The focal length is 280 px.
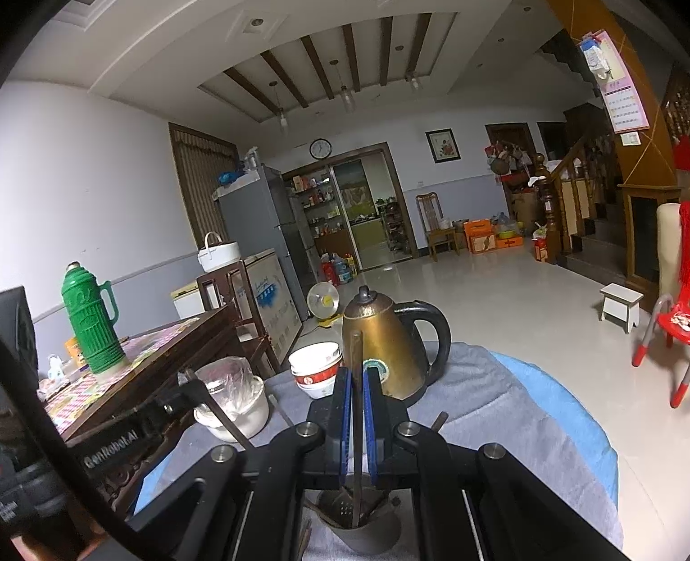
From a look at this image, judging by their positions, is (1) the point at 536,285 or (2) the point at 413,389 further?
(1) the point at 536,285

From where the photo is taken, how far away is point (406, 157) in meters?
4.221

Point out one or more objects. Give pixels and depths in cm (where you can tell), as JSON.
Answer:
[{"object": "chopstick", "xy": [356, 390]}, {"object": "metal cup", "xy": [358, 532], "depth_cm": 18.8}]

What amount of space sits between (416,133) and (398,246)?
6.768 ft

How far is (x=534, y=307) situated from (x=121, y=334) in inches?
113.88

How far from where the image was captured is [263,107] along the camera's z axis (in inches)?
120.53

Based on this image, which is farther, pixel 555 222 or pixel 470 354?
pixel 555 222

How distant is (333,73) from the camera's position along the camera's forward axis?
2.688 meters

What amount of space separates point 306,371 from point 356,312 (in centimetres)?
17.1

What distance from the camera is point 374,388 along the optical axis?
10.0 cm

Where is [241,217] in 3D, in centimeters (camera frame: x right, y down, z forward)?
(-113.8, -70.7, 285.9)

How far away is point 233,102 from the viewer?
8.571 feet

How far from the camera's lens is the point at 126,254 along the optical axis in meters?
1.485

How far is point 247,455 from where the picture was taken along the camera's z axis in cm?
6.7

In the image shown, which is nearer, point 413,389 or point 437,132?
point 413,389

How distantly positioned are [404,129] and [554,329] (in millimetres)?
3918

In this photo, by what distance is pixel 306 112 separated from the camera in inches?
143.65

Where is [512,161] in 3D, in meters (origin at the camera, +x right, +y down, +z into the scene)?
(2.943, -2.194, 3.964)
